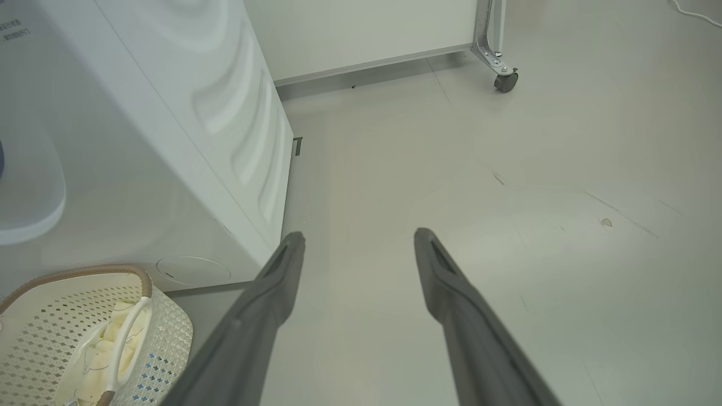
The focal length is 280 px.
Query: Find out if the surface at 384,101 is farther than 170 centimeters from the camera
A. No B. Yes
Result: A.
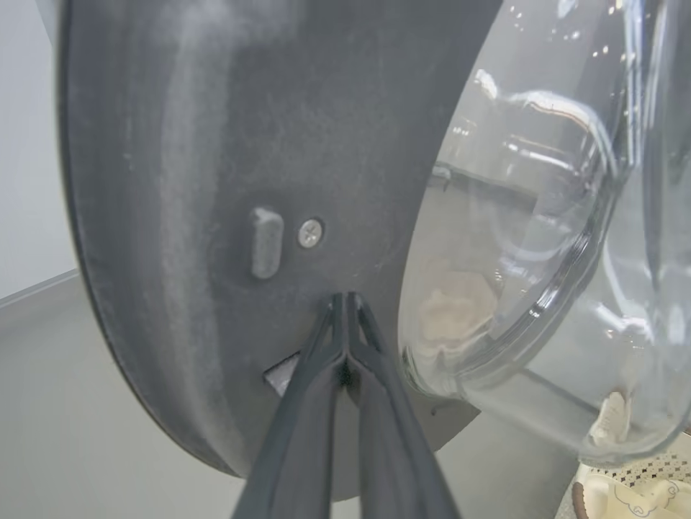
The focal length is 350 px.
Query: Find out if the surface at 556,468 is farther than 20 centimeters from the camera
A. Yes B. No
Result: A.
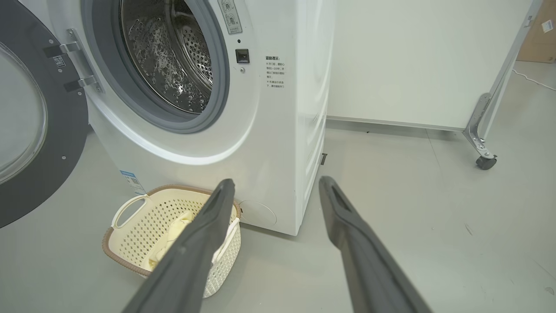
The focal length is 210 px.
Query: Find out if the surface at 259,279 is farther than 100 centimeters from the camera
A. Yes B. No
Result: B.
